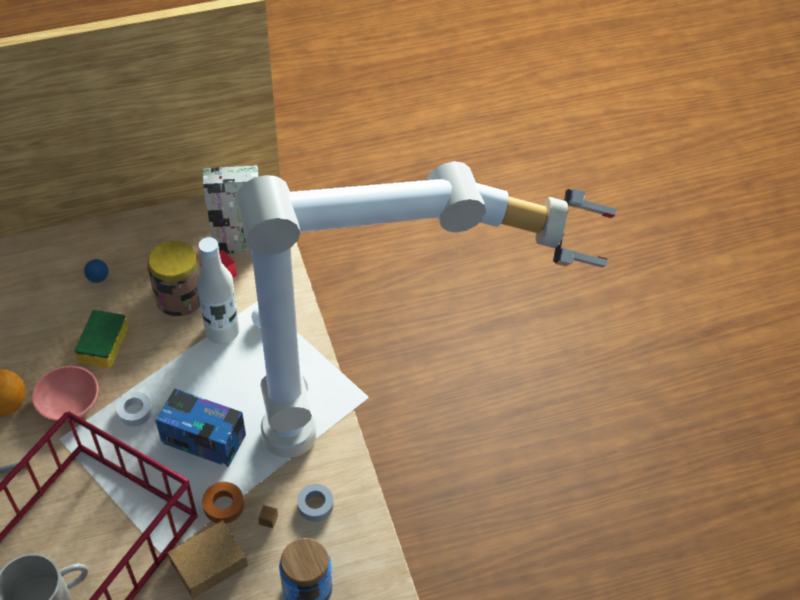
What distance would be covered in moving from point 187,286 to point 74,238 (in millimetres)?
306

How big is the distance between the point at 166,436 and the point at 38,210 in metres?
0.55

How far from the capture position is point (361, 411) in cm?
283.1

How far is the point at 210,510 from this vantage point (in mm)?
1768

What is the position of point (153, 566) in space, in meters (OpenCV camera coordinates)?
(-0.371, 0.401, 1.718)

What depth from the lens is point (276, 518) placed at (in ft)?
5.84

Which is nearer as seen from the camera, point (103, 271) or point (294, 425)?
point (294, 425)

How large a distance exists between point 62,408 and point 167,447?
0.638ft

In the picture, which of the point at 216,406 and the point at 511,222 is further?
the point at 216,406

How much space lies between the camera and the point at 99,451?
1803 millimetres

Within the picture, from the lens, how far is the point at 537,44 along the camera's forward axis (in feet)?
12.14

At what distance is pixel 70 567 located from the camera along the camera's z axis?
1652mm

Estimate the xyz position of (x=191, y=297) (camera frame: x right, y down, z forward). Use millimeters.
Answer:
(-363, -4, 1988)

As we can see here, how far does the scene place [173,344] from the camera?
6.505 feet

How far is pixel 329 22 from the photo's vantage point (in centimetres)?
374.3

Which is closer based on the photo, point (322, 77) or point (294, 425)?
point (294, 425)

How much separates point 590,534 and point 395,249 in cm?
96.7

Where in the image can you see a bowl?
(65, 392)
